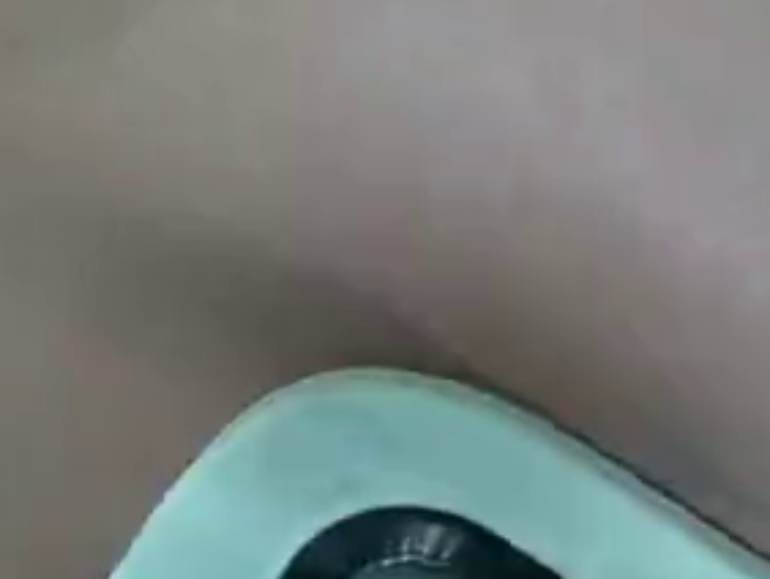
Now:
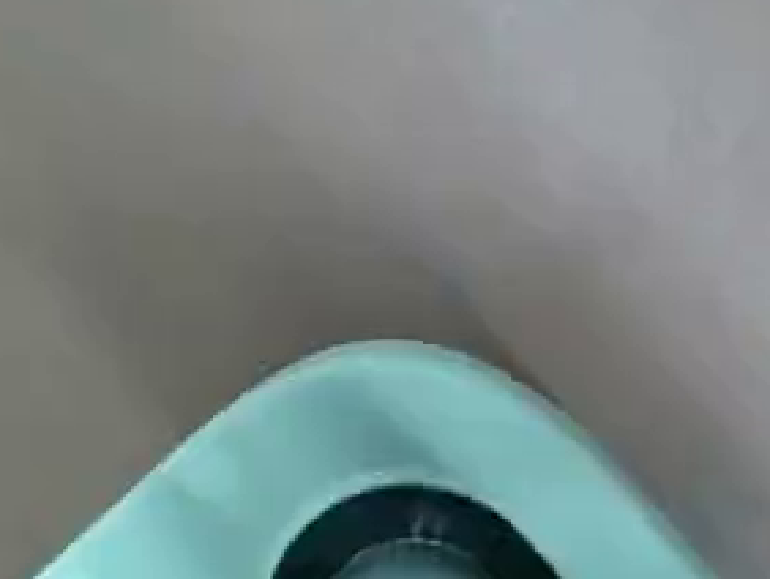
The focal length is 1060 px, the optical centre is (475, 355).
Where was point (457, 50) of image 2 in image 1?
[315, 77]
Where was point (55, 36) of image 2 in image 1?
out of view
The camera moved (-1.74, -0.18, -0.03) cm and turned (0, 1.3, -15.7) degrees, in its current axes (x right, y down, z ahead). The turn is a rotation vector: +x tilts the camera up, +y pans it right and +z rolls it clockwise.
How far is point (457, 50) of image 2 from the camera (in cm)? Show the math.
In image 1: (315, 77)
Lens distortion: small
Corrected for the turn = (315, 77) rotated by (0, -1.3, 15.7) degrees = (372, 40)
Disparity in x = 372 - 457 = -85 px
Pixels from centre = 372 - 475 = -103 px
Depth = (focal length × move right - pixels from centre × move ahead) / disparity = (1060 × (-1.74) - (-103) × (-0.03)) / (-85) = (-1844.4 - 3.09) / (-85) = -1847.49 / (-85) = 21.7 cm
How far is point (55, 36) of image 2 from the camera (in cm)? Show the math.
In image 1: out of view, so can't triangulate
Depth by eye ≈ 22.5 cm
